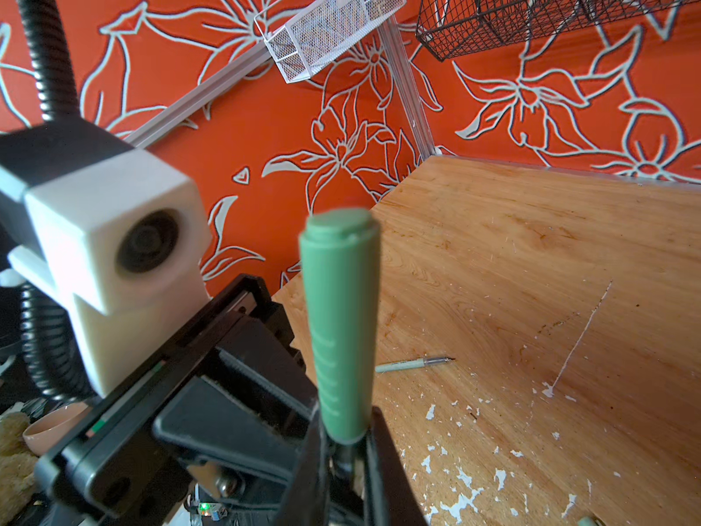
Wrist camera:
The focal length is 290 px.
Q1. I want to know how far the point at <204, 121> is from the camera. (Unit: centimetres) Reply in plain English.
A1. The distance between the lens and the point at <204, 121> is 60.3 cm.

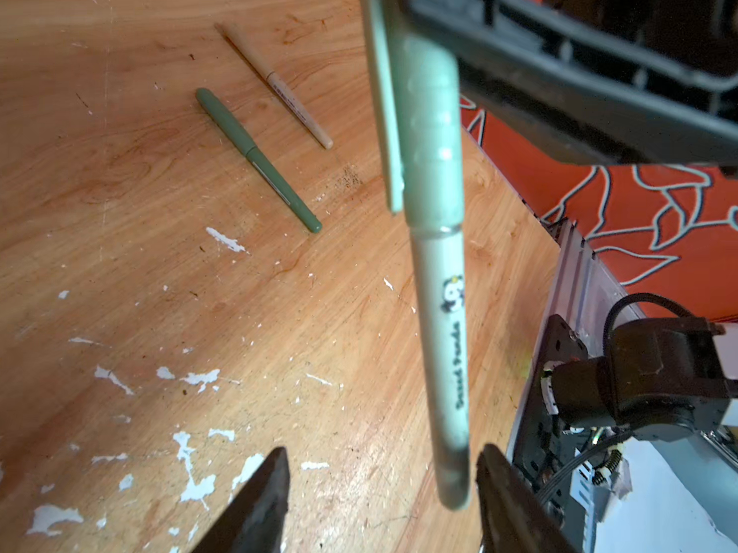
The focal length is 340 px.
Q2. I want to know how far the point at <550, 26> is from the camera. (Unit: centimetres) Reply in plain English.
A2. The distance between the lens and the point at <550, 26> is 5.7 cm.

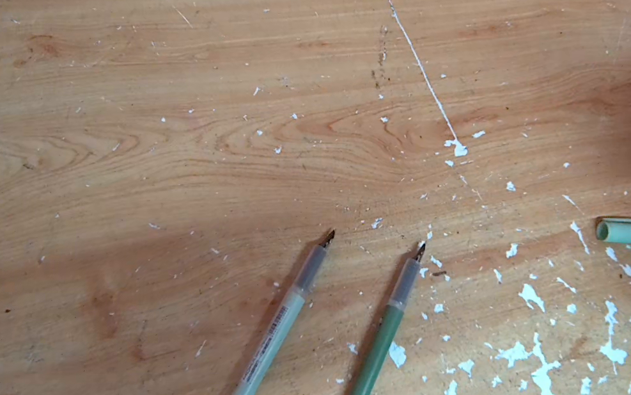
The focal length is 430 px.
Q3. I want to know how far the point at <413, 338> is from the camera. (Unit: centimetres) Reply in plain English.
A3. The distance between the lens and the point at <413, 338> is 25.5 cm.

